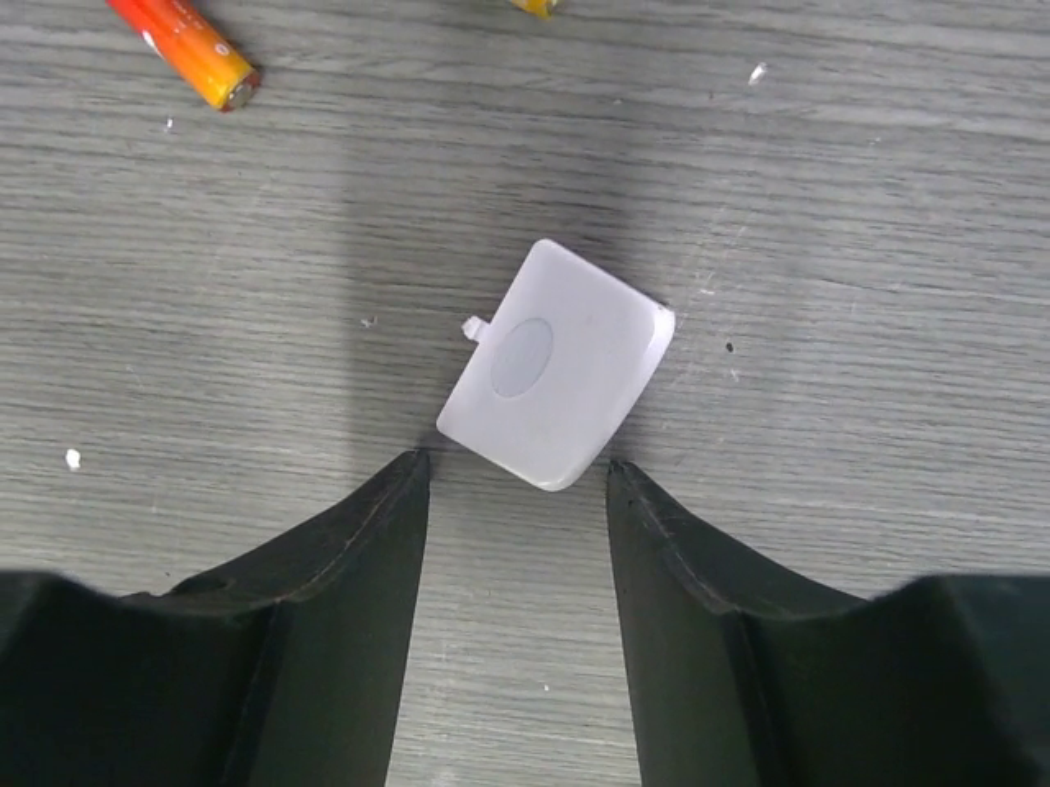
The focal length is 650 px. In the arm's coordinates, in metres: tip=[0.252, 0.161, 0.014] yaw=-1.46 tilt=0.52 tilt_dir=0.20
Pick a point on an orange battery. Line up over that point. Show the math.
Orange battery: pixel (209, 61)
Where the gripper would land: (515, 470)
Error right in the image ≈ -0.053 m
Error up in the image ≈ 0.084 m
Image right, in the arm's axes = (cos(yaw), sin(yaw)) = (cos(-1.46), sin(-1.46)) = (0.111, -0.994)
Image up, in the arm's axes = (-sin(yaw), cos(yaw)) = (0.994, 0.111)
Move = error right × image right + error up × image up = -0.053 × (0.111, -0.994) + 0.084 × (0.994, 0.111) = (0.078, 0.062) m
Goal = tip + move = (0.252, 0.161) + (0.078, 0.062) = (0.330, 0.223) m
Distance to move = √(0.078² + 0.062²) = 0.100 m
Lined up before moving (within 0.02 m)? 0.100 ≥ 0.02, so no
